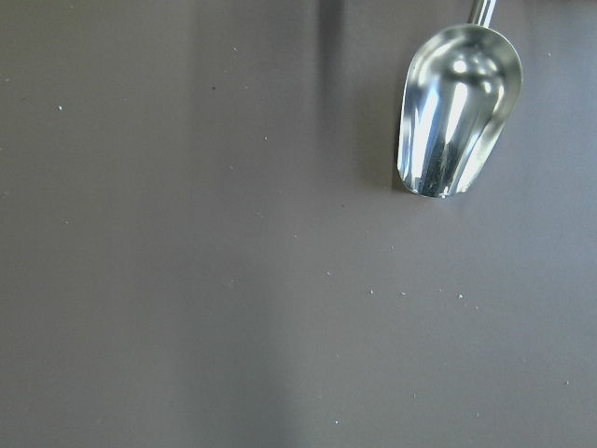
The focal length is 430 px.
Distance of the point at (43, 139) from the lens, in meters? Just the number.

0.410

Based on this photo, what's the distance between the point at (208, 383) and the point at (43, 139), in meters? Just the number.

0.277

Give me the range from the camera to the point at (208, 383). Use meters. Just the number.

0.390

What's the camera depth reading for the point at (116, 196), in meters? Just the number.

0.404

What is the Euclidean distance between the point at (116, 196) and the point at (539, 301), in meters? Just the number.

0.400

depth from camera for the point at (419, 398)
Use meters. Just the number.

0.385

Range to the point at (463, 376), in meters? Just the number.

0.385

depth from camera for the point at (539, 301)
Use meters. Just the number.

0.388

